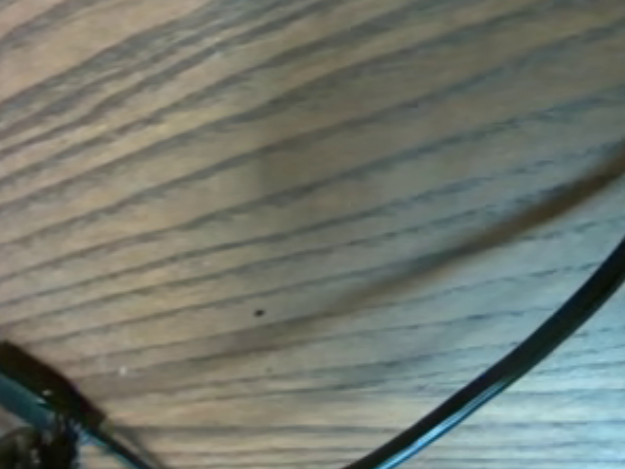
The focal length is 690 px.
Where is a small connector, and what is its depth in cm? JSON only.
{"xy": [17, 379], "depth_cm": 19.0}
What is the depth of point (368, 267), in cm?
15.4
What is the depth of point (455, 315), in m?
0.155
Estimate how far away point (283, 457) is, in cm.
19.0
